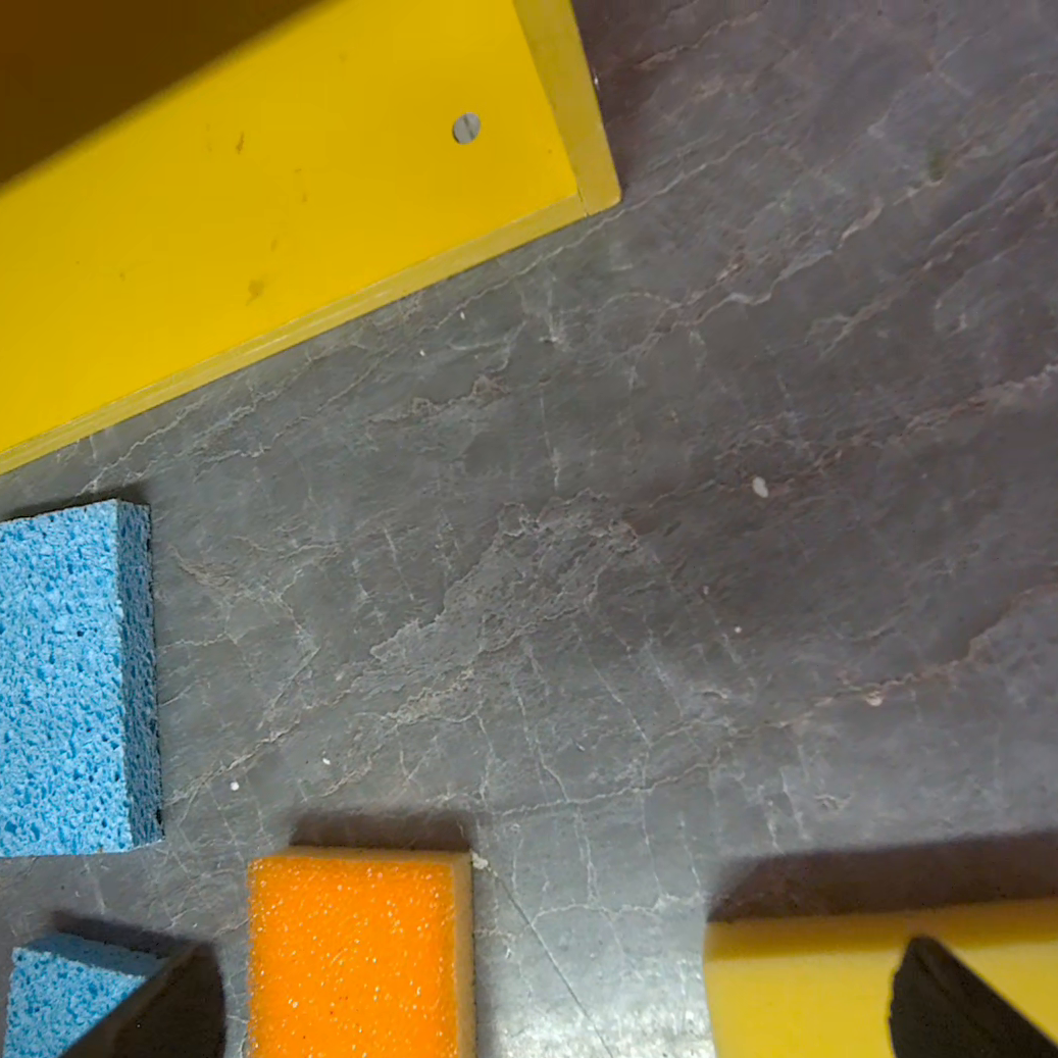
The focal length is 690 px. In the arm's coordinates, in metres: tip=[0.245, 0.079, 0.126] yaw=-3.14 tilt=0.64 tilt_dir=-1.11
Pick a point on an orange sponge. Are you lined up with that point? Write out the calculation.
Orange sponge: pixel (359, 1039)
Where the gripper would land if lowered vertically: (663, 818)
Offset right in the picture ≈ -0.087 m
Offset up in the picture ≈ -0.061 m
Picture right, in the arm's axes = (cos(yaw), sin(yaw)) = (cos(-3.14), sin(-3.14)) = (-1.000, -0.002)
Picture up, in the arm's axes = (-sin(yaw), cos(yaw)) = (0.002, -1.000)
Move = offset right * picture right + offset up * picture up = -0.087 * (-1.000, -0.002) + (-0.061) * (0.002, -1.000) = (0.087, 0.061) m
New position = tip + move = (0.245, 0.079) + (0.087, 0.061) = (0.332, 0.140) m
Length of the move = sqrt(0.087^2 + 0.061^2) = 0.106 m
Lined up (within 0.02 m)? 0.106 >= 0.02, so no
